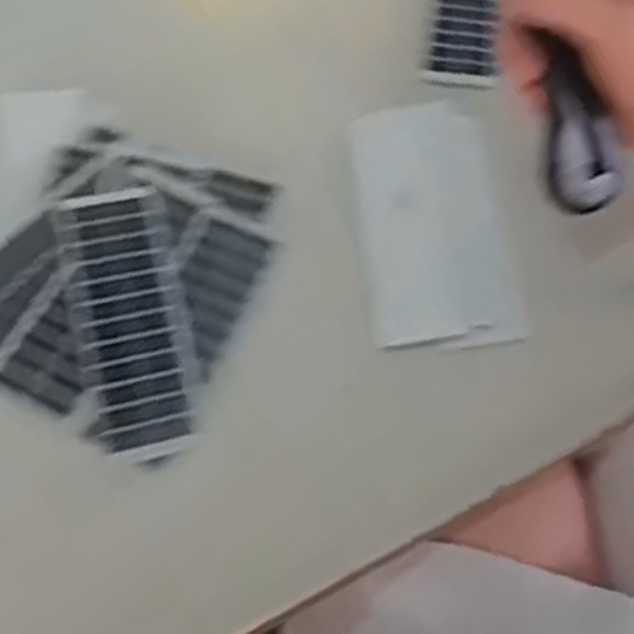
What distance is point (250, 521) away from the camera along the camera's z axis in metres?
0.443

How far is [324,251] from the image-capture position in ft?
1.597

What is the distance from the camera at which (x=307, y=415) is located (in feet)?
1.487

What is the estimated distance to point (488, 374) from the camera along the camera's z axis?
456 mm

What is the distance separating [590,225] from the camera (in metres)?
0.453

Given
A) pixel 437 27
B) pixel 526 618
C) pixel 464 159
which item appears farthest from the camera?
pixel 437 27

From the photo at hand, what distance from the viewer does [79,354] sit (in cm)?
46.1

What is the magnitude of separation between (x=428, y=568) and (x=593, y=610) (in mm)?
78

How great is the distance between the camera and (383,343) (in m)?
0.461

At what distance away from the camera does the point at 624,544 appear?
458 mm

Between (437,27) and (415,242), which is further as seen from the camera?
(437,27)

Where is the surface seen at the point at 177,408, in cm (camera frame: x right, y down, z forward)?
(-6.2, 4.0, 45.5)

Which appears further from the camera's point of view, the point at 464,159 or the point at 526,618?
the point at 464,159

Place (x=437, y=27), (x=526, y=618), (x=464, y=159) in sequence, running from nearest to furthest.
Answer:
(x=526, y=618), (x=464, y=159), (x=437, y=27)

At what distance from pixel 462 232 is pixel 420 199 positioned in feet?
0.097

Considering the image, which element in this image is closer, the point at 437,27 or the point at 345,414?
the point at 345,414

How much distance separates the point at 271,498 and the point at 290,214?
0.144 metres

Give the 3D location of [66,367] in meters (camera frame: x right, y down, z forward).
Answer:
(-0.111, 0.022, 0.459)

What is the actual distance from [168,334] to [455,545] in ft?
0.540

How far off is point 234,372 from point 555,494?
0.164 metres

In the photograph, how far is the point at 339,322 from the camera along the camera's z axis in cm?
46.9

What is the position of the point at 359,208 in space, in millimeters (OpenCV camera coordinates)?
(22, -56, 493)

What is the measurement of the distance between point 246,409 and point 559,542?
0.161m
